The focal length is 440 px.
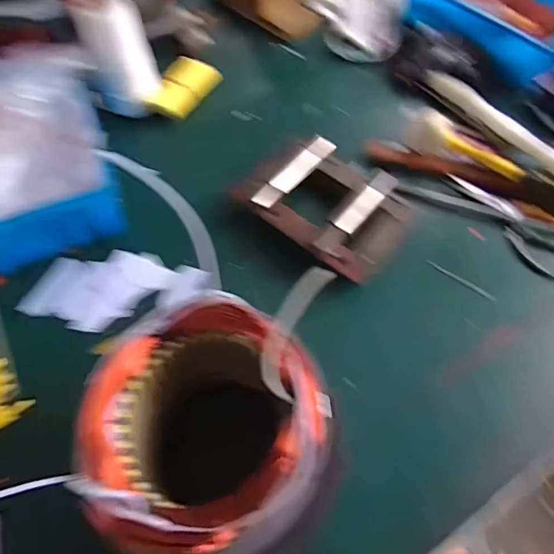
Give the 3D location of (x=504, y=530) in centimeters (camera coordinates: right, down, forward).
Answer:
(51.3, 55.5, 107.9)

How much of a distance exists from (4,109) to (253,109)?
1.315ft

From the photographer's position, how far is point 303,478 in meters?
0.263

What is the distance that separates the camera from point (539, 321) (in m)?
0.495

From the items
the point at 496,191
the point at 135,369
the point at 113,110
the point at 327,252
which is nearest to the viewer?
the point at 135,369

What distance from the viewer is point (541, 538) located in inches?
41.81

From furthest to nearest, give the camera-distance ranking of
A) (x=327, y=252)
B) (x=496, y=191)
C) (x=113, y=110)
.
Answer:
(x=113, y=110), (x=496, y=191), (x=327, y=252)

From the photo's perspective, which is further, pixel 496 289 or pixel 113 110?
pixel 113 110

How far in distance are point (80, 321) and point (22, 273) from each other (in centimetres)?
10.7

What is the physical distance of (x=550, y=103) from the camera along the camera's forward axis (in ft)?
2.100

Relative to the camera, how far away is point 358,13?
0.770m

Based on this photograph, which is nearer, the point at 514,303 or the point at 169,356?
the point at 169,356

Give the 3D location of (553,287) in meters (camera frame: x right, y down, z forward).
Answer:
(0.316, 0.010, 0.507)

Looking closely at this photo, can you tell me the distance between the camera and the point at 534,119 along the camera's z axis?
2.198 feet

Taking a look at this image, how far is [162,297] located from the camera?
512 millimetres

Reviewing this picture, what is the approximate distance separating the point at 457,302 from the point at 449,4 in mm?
522

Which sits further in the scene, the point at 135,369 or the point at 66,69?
the point at 66,69

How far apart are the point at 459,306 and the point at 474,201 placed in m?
0.148

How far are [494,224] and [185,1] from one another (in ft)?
2.164

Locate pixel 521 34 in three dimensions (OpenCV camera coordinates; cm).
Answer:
(37.3, -36.9, 61.8)

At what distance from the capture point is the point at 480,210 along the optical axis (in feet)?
1.808

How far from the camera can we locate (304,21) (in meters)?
0.745

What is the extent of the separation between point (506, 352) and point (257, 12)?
672 mm
